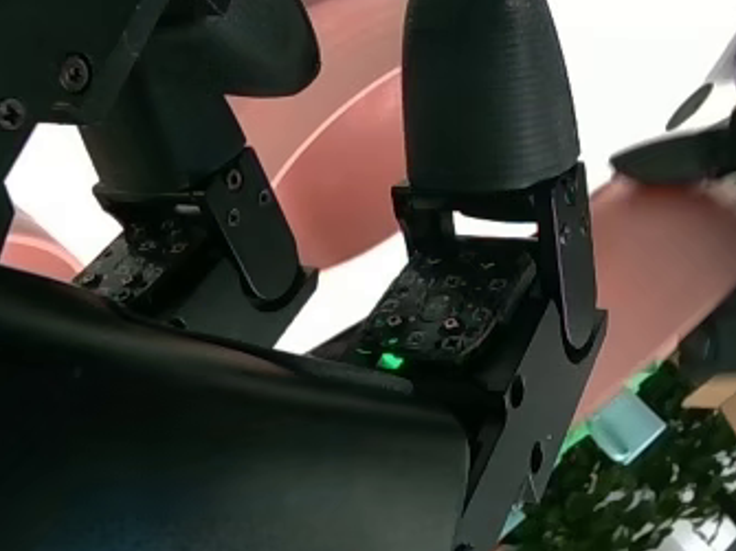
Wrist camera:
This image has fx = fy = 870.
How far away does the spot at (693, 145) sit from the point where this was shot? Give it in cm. About 31.6 cm from the camera.
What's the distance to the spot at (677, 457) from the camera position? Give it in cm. Looks like 391.3 cm.
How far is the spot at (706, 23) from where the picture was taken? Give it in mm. 604 mm.
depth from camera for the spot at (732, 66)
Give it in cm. The depth is 73.1 cm.
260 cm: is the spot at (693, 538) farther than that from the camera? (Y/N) Y
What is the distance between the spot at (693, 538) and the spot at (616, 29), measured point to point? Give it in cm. My estimate is 405.9 cm.
